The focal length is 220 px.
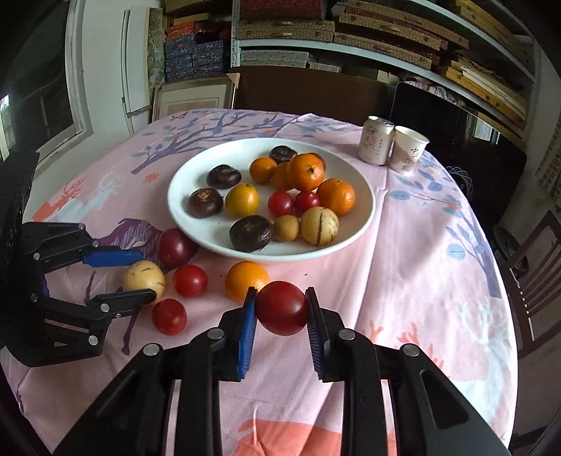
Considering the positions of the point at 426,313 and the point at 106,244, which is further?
the point at 106,244

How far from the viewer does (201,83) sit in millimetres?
1007

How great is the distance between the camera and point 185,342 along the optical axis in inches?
5.92

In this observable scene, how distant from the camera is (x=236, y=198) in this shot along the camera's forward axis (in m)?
0.220

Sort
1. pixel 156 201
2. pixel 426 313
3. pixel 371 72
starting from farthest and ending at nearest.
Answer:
pixel 371 72
pixel 156 201
pixel 426 313

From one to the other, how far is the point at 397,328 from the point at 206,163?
0.322 meters

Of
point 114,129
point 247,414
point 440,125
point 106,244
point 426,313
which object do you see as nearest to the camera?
point 247,414

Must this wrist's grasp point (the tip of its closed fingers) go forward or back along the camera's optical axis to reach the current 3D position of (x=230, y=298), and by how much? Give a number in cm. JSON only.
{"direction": "forward", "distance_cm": 5.4}

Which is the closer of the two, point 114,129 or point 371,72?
point 371,72

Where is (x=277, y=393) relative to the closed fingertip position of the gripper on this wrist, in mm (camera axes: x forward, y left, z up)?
(0, 5, -76)

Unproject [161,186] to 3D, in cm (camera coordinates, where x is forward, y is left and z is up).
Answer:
(29.6, 19.0, 8.4)

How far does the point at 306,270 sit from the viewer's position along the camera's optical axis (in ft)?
0.688

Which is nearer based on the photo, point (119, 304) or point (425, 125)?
point (119, 304)

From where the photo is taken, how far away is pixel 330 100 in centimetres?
95.6

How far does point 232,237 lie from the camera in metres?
0.198

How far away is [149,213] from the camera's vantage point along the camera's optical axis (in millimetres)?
254

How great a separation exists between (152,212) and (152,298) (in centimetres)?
15.1

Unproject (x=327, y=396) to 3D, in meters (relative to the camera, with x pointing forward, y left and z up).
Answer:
(0.128, -0.034, -0.117)

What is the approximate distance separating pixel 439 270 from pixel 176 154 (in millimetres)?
480

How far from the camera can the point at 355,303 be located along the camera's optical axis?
0.601 feet

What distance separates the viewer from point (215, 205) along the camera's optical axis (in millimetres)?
232

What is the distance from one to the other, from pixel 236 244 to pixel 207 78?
131.8cm

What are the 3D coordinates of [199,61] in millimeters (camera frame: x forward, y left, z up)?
(998, 550, 1189)

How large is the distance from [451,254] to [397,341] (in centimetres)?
15.5

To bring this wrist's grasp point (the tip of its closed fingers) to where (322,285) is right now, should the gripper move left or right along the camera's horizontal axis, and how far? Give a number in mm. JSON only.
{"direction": "right", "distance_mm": 37}

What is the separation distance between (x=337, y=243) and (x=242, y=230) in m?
0.088

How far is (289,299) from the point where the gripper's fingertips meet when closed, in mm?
25
